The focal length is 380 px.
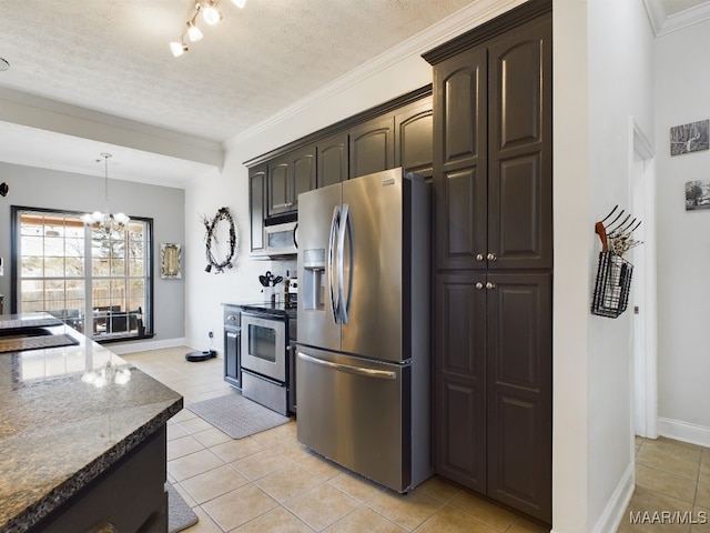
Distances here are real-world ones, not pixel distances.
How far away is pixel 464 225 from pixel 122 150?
4.49 metres

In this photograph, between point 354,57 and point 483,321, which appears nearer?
point 483,321

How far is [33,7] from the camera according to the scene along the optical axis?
8.48 ft

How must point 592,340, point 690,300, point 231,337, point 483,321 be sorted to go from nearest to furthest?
point 592,340 → point 483,321 → point 690,300 → point 231,337

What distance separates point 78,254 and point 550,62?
21.2 ft

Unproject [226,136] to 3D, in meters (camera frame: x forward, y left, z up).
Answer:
(5.17, 1.73, 1.76)

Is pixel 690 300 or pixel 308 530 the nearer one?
pixel 308 530

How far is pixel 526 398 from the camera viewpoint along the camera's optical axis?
75.0 inches

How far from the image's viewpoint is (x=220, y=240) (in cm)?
556

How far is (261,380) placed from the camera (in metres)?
3.68

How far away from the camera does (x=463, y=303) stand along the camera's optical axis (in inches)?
85.6

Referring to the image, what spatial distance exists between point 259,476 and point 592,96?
109 inches

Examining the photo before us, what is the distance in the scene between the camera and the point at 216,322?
225 inches

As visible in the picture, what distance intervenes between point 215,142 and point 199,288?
7.57 feet

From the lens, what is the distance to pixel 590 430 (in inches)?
66.9

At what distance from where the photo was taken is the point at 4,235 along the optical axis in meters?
5.09

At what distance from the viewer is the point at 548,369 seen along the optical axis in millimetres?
1830

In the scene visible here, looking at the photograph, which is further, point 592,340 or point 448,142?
point 448,142

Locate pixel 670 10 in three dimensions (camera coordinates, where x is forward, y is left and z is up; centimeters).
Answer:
(277, -228, 185)

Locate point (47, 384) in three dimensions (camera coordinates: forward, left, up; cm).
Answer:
(116, 93, -36)

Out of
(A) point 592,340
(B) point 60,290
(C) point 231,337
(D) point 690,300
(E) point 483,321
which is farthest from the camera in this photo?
(B) point 60,290

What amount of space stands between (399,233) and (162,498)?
5.26 ft

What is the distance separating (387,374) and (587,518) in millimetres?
1082
